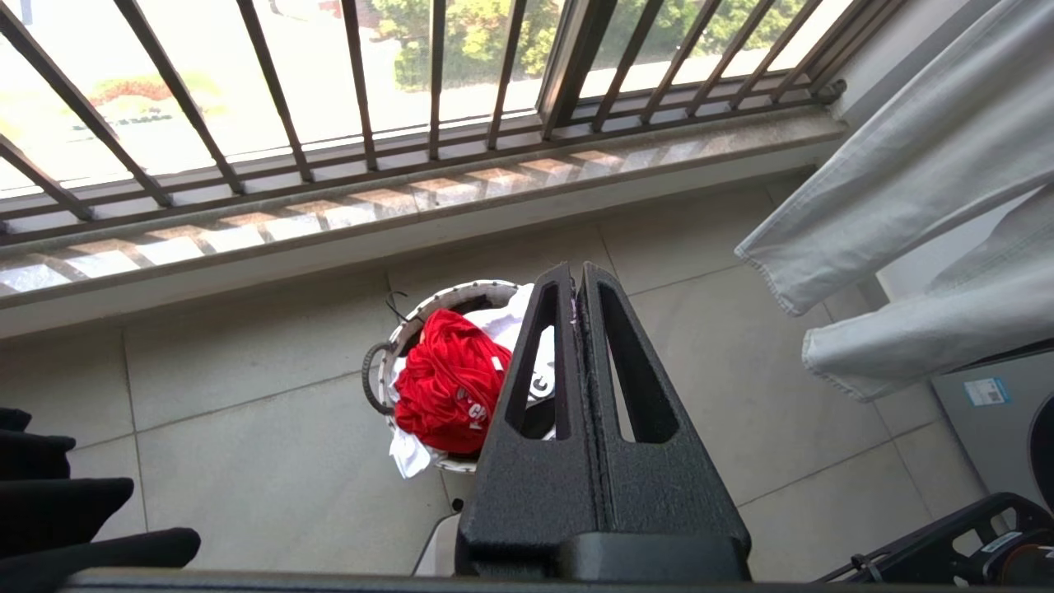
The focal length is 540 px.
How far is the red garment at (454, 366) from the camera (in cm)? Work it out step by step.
Real span ≈ 23.4 cm
Edges: (428, 445), (469, 322)
Span in the image = √((469 - 428)² + (445 - 322)²) = 130 px
Distance from the camera = focal length × real span / span in the image = 540 × 23.4 / 130 = 97.2 cm
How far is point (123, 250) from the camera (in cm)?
104.0
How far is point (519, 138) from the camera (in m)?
1.233
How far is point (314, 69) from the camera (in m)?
0.852
